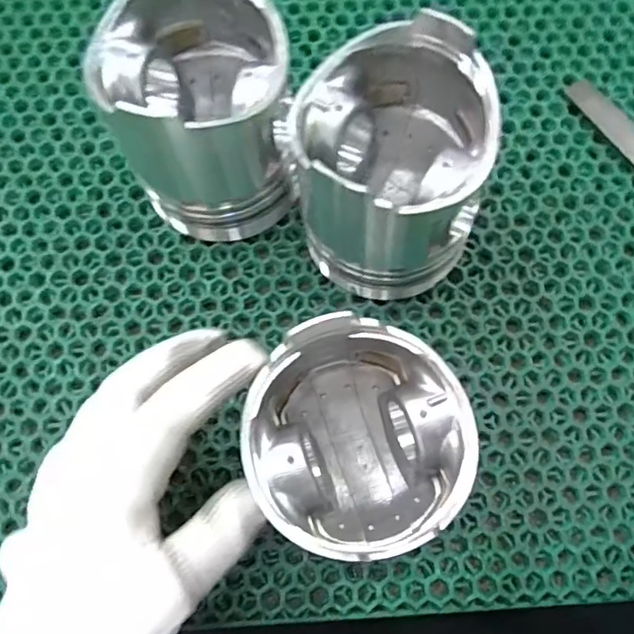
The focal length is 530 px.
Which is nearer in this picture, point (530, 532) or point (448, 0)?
point (530, 532)

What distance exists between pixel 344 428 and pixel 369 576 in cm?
7.6

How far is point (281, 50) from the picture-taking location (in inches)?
10.92

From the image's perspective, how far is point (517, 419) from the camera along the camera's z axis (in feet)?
0.89

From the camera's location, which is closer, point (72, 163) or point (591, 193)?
point (591, 193)

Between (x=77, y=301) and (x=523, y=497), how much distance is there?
26.4cm

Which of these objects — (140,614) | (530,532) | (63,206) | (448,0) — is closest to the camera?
(140,614)

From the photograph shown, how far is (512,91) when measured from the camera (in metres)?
0.35

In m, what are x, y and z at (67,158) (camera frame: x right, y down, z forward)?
(-0.143, -0.084, 0.355)

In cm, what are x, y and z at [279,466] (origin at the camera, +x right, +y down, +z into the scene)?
(-1.4, 6.0, 20.1)

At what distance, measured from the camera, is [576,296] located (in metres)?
0.29

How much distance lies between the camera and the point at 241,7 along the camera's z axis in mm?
300

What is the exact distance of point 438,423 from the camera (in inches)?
8.02

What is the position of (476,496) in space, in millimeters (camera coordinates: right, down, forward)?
(83, 93, 254)

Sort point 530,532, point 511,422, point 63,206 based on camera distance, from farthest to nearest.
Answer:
point 63,206 → point 511,422 → point 530,532

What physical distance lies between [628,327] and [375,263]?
0.14m

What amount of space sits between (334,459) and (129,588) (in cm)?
10.8

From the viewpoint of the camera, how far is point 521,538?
24.3 cm

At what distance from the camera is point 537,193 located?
12.69 inches

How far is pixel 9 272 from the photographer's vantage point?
32.6 cm

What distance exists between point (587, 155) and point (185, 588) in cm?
31.8

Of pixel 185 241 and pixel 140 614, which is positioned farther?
pixel 185 241

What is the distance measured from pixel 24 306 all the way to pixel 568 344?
29.9 centimetres
